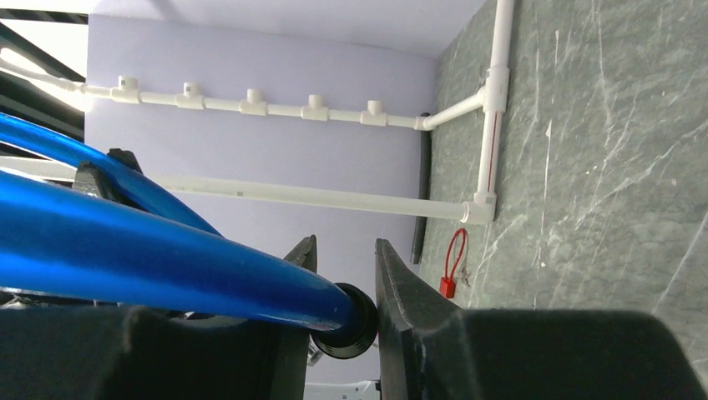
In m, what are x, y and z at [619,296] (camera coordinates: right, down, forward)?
(0.230, 0.087, 0.318)

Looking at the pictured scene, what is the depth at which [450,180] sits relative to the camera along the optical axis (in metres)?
0.766

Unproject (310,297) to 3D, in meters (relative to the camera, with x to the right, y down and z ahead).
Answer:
(-0.011, 0.021, 0.076)

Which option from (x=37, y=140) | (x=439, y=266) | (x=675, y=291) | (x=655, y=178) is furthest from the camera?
(x=439, y=266)

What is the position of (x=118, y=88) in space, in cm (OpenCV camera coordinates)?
(-57.1, -25.9, 84.8)

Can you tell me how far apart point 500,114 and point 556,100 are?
4.61 inches

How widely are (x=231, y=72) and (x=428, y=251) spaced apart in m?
0.655

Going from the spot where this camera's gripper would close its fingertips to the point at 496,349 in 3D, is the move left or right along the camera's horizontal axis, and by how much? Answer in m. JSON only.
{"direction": "right", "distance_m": 0.018}

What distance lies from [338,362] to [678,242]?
2.774 feet

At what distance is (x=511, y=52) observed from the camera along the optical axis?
0.556 m

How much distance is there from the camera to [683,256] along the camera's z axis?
0.266 meters

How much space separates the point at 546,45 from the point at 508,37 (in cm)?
9.5

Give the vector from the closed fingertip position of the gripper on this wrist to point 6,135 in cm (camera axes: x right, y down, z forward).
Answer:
(-15.1, -4.7, 1.0)

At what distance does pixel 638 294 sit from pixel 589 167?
0.437ft

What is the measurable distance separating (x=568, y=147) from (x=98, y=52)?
40.96 inches

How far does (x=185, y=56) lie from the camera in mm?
885

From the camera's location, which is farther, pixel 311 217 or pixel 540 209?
pixel 311 217

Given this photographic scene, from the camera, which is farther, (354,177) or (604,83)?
(354,177)

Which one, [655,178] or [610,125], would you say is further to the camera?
[610,125]

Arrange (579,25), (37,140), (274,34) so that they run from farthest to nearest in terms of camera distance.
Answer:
(274,34), (579,25), (37,140)

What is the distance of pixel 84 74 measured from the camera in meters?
0.879

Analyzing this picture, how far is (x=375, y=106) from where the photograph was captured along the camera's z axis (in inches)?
34.80

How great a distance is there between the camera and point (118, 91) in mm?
849

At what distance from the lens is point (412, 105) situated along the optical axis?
955mm

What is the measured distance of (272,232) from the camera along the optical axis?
0.924 meters

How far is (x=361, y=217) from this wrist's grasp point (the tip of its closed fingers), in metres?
0.794

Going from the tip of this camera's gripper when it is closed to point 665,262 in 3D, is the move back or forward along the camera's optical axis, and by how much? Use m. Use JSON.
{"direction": "forward", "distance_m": 0.131}
